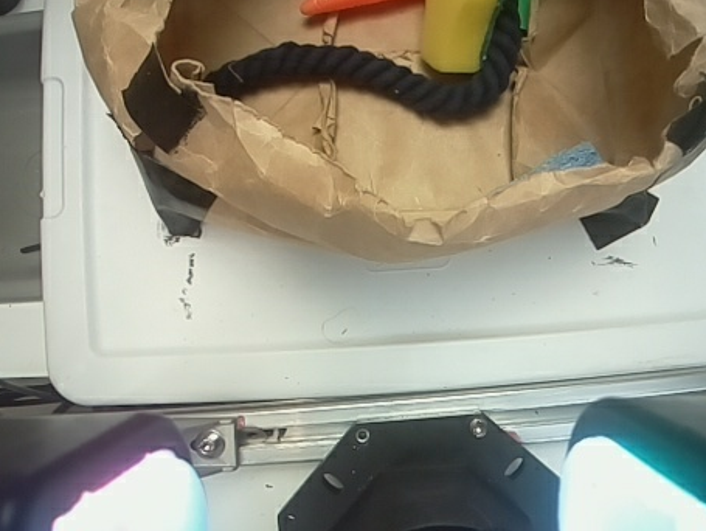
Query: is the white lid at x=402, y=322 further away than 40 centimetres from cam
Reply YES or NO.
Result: NO.
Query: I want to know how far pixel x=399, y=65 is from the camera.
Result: 27.6 centimetres.
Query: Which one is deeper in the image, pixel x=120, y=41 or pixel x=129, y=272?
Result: Pixel x=129, y=272.
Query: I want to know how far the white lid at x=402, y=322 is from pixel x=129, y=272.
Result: 15.4 centimetres.
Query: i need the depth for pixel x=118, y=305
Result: 28.4 centimetres.
